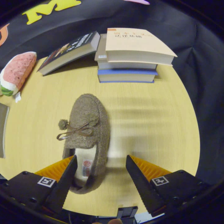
(1) Depth-wise, which is further back, point x=82, y=60 or the desk located at x=151, y=124?
Solution: Point x=82, y=60 sits farther back.
(2) Say the depth of point x=92, y=152. I need it in centimeters.
Solution: Around 18.1 cm.
(3) Distance of point x=85, y=164 from the lens? I need it in centimeters.
Solution: The camera is 17.1 cm from point x=85, y=164.
